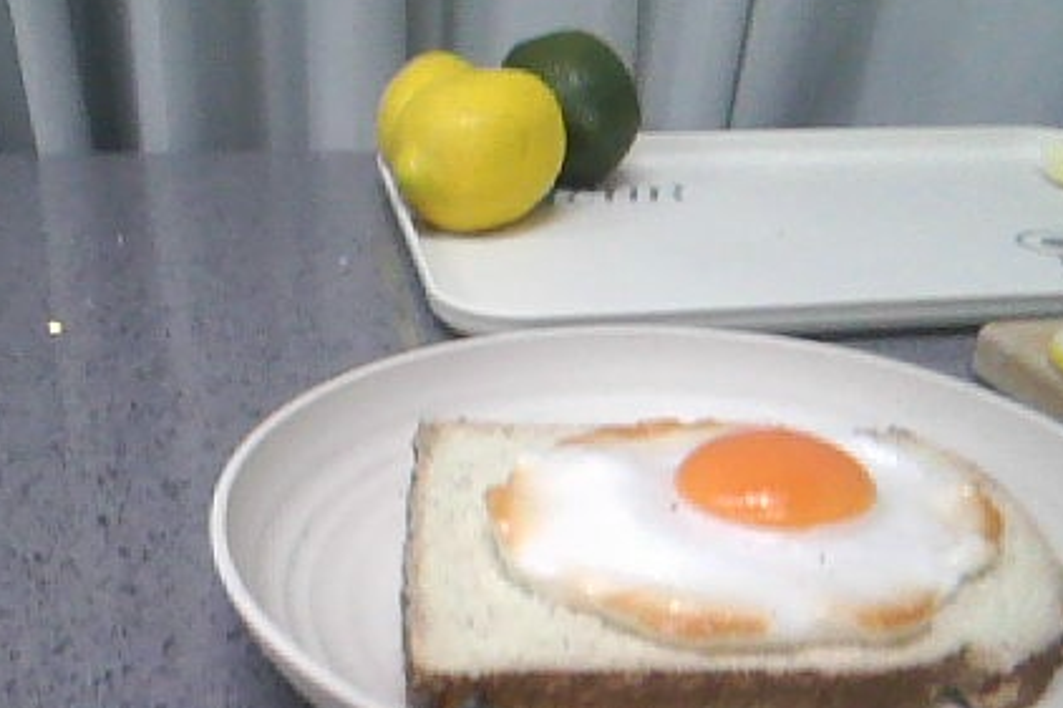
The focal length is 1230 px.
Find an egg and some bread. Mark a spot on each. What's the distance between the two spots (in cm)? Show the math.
Egg: pixel (693, 532), depth ≈ 25.1 cm
Bread: pixel (487, 641), depth ≈ 23.4 cm
Gap across the image ≈ 4.7 cm
Depth gap = 25.1 - 23.4 = 1.7 cm
Straight-line distance = √(gap across the image² + depth gap²) = √(4.7² + 1.7²) = 5.0 cm
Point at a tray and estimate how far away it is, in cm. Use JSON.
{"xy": [812, 225], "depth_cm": 54.5}
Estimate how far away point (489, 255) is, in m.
0.500
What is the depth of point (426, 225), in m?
0.534
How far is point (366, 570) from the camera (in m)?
0.284
